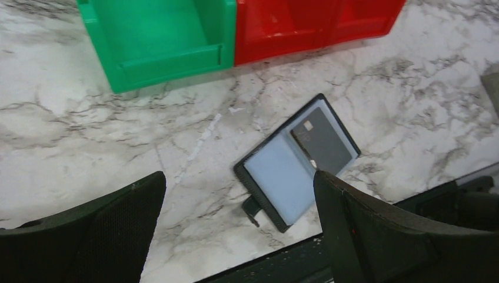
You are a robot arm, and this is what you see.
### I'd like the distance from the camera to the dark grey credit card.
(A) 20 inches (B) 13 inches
B

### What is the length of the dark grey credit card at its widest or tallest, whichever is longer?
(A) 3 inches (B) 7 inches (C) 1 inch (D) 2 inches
A

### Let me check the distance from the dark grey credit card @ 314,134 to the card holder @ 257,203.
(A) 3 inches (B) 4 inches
B

